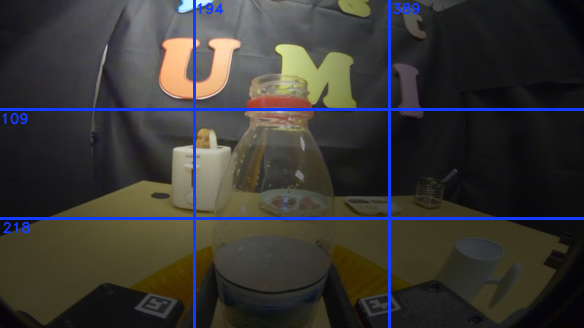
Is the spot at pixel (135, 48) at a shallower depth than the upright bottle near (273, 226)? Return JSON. {"estimate": false}
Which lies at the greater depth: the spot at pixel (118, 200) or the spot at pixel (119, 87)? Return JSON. {"estimate": "spot at pixel (119, 87)"}
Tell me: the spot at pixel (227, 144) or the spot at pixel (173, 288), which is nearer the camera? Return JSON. {"estimate": "spot at pixel (173, 288)"}
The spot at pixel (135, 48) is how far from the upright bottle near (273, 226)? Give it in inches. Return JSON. {"estimate_in": 39.3}
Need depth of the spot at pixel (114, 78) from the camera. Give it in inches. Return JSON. {"estimate_in": 24.7}
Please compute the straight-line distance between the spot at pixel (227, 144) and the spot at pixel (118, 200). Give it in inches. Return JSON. {"estimate_in": 16.9}
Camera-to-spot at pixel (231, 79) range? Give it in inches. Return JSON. {"estimate_in": 30.4}
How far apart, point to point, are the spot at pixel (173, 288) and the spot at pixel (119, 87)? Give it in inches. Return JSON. {"estimate_in": 35.9}
